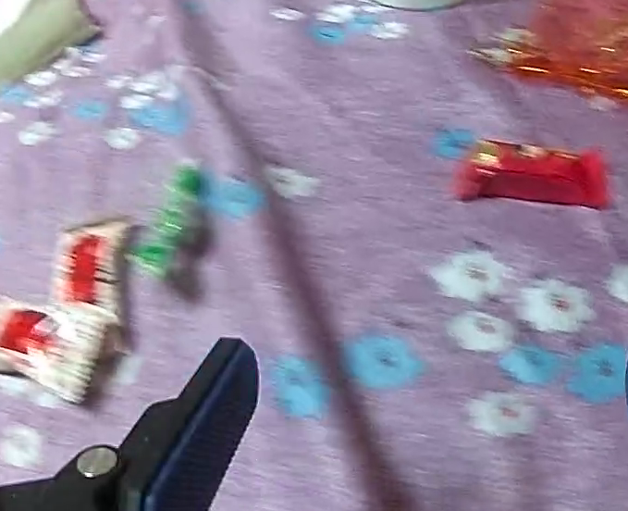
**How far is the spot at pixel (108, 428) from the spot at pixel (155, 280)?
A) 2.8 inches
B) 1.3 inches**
A

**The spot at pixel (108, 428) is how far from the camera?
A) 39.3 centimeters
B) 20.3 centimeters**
B

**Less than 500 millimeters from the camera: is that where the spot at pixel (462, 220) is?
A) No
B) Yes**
B

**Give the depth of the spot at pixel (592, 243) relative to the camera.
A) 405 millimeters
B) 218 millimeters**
B

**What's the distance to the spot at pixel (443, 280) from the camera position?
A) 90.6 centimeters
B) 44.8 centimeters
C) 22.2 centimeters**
C

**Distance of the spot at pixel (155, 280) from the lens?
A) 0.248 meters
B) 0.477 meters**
A

